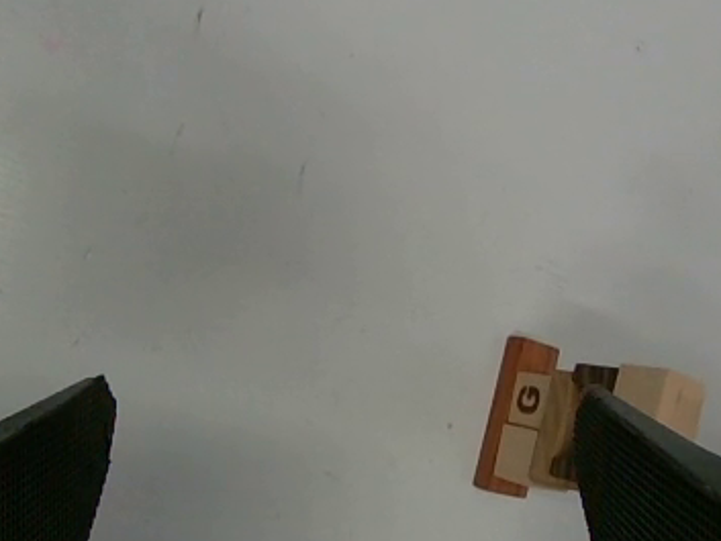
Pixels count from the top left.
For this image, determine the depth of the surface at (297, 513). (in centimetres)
39.8
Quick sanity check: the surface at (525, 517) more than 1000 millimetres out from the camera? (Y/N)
N
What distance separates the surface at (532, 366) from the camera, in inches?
17.9
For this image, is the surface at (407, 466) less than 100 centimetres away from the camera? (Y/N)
Y
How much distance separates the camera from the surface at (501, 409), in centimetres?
45.2
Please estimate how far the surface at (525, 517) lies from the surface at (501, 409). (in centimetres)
7.4
